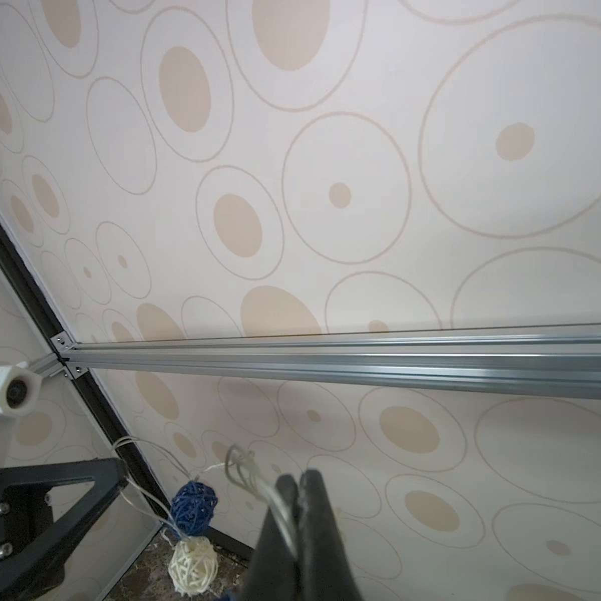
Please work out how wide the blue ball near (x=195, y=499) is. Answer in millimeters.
Approximately 27 mm.
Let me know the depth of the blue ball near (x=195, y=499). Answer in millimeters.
Approximately 212 mm.
